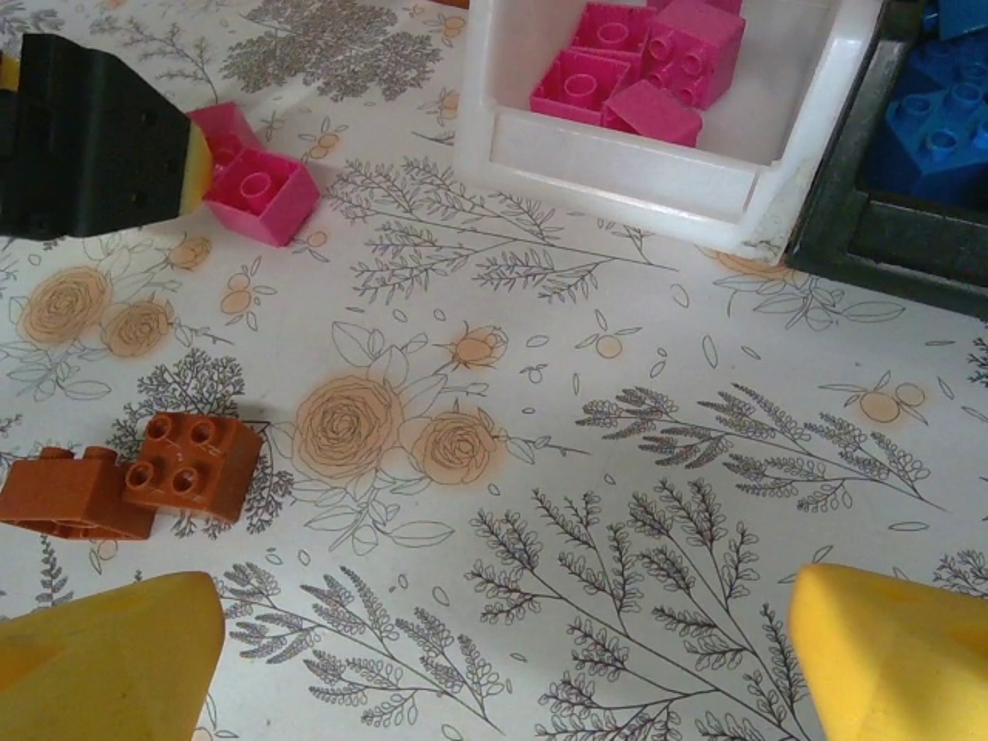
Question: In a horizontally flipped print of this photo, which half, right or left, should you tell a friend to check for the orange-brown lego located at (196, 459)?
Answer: Right.

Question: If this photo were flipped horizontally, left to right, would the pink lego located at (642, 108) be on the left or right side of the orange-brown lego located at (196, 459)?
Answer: Left.

